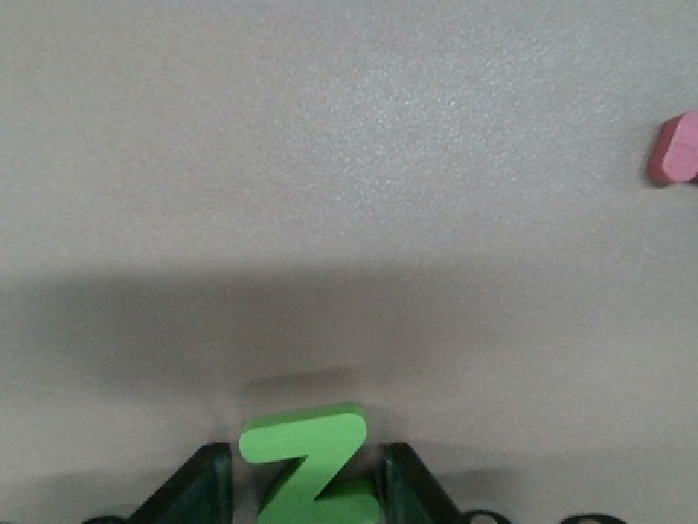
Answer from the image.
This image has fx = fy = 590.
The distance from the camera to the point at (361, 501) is 14.4 cm.
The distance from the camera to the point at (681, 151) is 13.7 cm.
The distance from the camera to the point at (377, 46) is 14.2 cm.
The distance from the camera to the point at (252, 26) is 14.1 cm.
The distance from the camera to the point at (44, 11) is 14.1 cm.
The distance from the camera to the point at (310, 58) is 14.2 cm.
